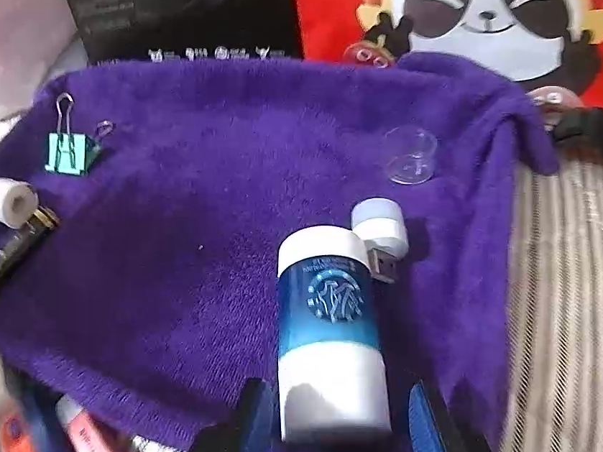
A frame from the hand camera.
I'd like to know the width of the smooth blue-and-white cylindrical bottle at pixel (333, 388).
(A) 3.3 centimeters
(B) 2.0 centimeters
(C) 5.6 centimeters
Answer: (A) 3.3 centimeters
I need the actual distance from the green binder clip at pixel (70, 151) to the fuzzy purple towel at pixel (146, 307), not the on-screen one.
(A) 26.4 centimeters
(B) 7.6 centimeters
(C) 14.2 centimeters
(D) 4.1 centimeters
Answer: (C) 14.2 centimeters
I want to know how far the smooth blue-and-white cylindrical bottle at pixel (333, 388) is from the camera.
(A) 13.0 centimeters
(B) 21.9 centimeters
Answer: (A) 13.0 centimeters
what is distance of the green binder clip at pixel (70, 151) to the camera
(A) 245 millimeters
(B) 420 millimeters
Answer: (A) 245 millimeters
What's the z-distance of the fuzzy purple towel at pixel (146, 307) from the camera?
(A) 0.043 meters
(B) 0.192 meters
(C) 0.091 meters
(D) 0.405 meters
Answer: (B) 0.192 meters
